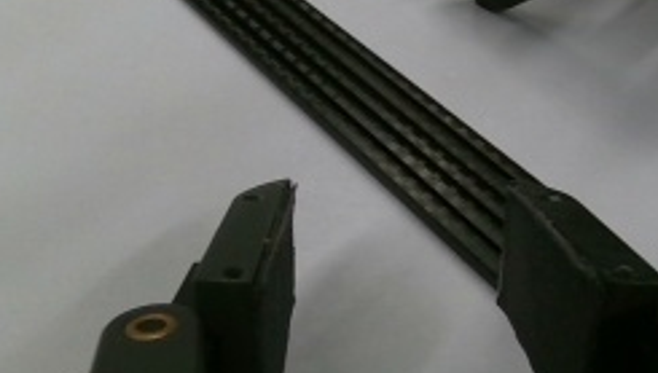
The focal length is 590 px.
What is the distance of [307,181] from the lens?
0.450ft

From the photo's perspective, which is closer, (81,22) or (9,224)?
(9,224)

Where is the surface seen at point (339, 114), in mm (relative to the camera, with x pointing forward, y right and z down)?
(145, 3, -18)

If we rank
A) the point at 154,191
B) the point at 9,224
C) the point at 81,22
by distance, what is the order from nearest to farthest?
the point at 9,224 → the point at 154,191 → the point at 81,22

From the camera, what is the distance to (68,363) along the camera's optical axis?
3.80 inches

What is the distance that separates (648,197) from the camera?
0.144 m

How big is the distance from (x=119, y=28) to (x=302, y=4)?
49mm

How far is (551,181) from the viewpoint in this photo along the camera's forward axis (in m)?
0.144

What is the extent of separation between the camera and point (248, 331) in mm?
68

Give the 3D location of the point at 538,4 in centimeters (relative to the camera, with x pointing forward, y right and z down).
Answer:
(17.9, 6.5, -5.7)

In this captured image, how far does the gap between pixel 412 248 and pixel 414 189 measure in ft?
0.047

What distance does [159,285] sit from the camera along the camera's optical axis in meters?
0.119

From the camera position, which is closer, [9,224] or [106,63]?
[9,224]

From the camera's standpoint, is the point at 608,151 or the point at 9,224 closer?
the point at 9,224

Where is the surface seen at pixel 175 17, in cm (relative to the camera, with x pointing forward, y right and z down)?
(16.1, -4.2, -4.6)

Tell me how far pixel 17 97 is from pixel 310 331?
90 mm

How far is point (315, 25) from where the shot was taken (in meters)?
0.159

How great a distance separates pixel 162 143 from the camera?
0.455ft

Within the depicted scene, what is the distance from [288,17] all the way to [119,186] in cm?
6.5

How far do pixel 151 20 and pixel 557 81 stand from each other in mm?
113

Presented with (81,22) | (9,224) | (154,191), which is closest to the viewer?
(9,224)

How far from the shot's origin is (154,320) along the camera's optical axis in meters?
0.066

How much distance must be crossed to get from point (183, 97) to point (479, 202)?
0.076 metres
